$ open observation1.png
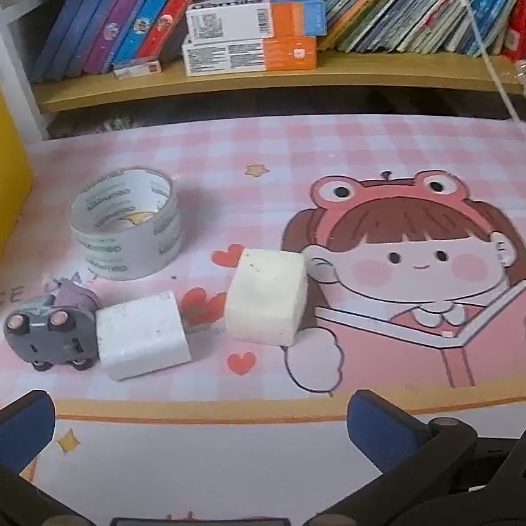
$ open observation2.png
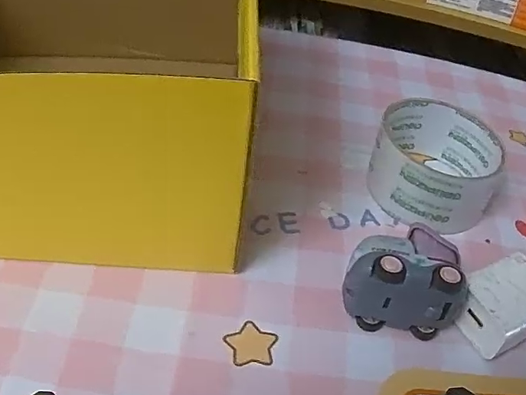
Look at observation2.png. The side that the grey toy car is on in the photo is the right.
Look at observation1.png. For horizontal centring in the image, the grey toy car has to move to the right.
